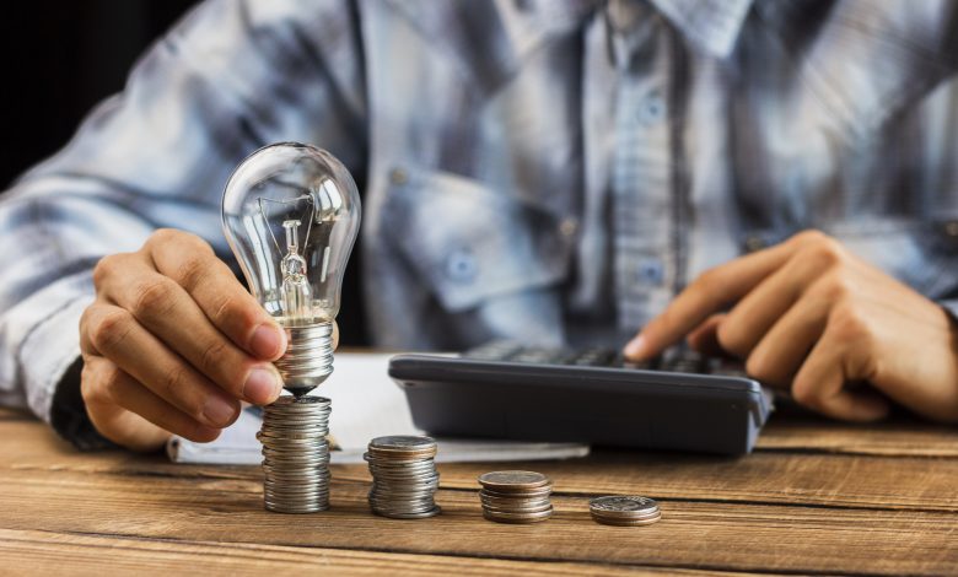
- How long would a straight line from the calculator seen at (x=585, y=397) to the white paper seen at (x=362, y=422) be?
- 11 cm
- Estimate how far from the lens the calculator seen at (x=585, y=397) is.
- 73 cm
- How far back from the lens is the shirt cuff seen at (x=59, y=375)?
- 79 cm
